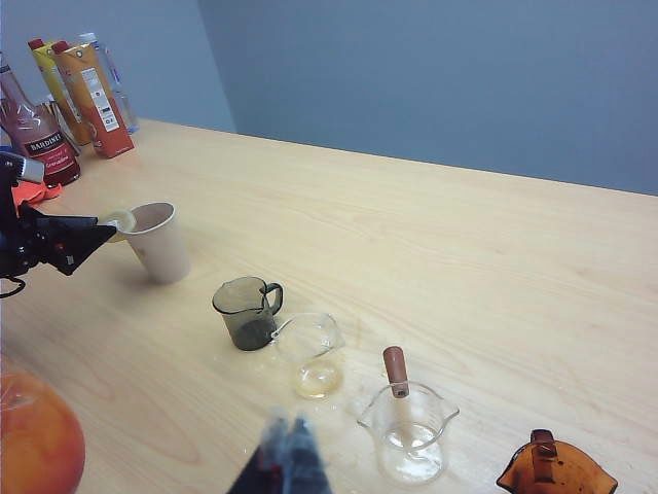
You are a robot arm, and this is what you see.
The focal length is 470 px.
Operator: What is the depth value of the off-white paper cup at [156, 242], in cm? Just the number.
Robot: 58.3
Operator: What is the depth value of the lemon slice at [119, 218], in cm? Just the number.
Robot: 59.6
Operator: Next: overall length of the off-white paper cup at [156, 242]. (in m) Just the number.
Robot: 0.107
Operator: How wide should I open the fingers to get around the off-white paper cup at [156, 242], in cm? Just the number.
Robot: 5.9
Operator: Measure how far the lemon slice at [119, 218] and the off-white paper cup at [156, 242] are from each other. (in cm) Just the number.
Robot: 6.1
